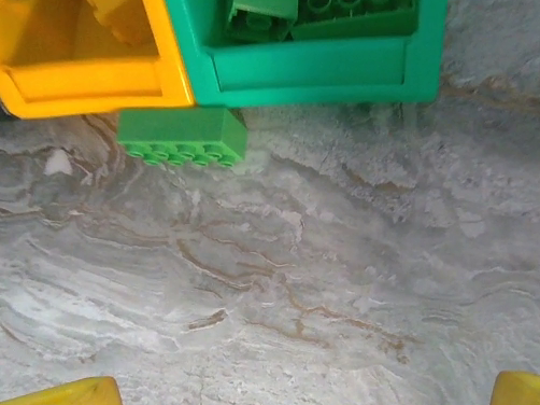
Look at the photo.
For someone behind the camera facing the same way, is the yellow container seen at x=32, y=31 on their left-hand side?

Yes.

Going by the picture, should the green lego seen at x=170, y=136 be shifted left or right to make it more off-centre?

Left.

